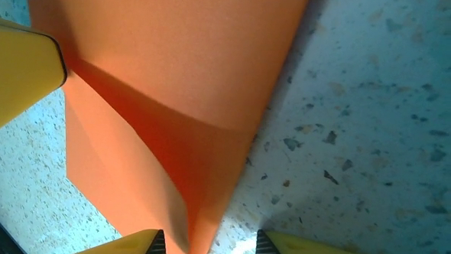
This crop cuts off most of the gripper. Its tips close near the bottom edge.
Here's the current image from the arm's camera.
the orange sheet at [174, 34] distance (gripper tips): 0.063 m
